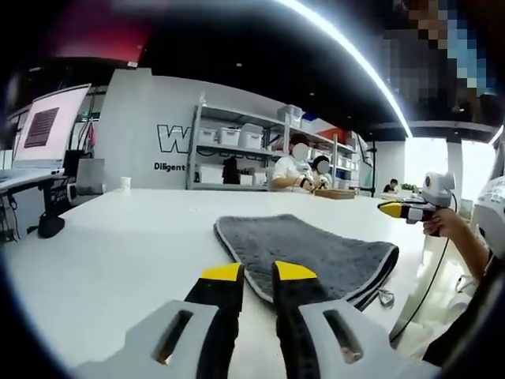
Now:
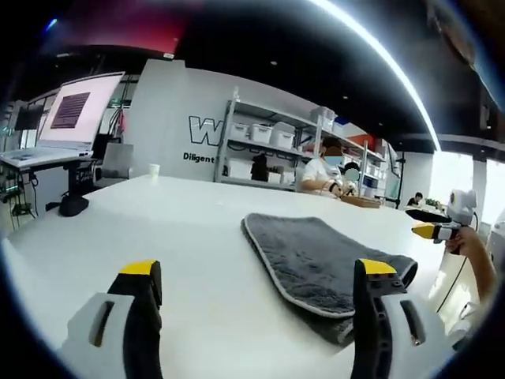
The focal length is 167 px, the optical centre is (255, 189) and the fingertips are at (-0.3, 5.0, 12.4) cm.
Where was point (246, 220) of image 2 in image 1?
[218, 224]
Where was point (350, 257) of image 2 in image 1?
[326, 249]
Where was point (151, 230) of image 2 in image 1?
[127, 242]
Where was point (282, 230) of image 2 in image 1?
[254, 230]
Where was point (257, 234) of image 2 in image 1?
[229, 236]
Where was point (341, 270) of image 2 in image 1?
[317, 264]
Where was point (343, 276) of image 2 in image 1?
[320, 269]
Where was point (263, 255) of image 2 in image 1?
[236, 257]
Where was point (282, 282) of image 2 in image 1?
[257, 282]
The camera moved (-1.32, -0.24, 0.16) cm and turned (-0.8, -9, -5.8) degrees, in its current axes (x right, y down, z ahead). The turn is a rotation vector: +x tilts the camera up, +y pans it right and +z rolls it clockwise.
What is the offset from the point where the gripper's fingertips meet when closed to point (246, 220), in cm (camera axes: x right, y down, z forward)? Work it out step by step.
In image 1: (218, 224)
Lens distortion: small
Corrected for the turn = (218, 224) rotated by (0.8, 9, 5.8) degrees = (242, 218)
Disparity in x = 242 - 246 = -4 px, too small to triangulate
Depth ~ 36.3 cm
Right of the camera = (x - centre x) * depth / focal length = (246 - 255) * 36.3 / 167 = -2.0 cm
Down from the camera = (y - centre y) * depth / focal length = (220 - 189) * 36.3 / 167 = 6.7 cm
Offset = (right, down, depth) - fingertips = (-2.0, 6.7, 36.3) - (-0.3, 5.0, 12.4) = (-1.7, 1.7, 23.9) cm
Between the fingers? no
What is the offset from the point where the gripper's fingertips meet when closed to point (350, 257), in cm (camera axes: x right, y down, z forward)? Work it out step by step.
In image 1: (326, 249)
Lens distortion: too large to triangulate
Depth ~ 24.6 cm
Right of the camera ~ 17.1 cm
Down from the camera ~ 12.0 cm
Offset = (right, down, depth) - fingertips = (17.1, 12.0, 24.6) - (-0.3, 5.0, 12.4) = (17.4, 7.0, 12.2) cm
Between the fingers? no
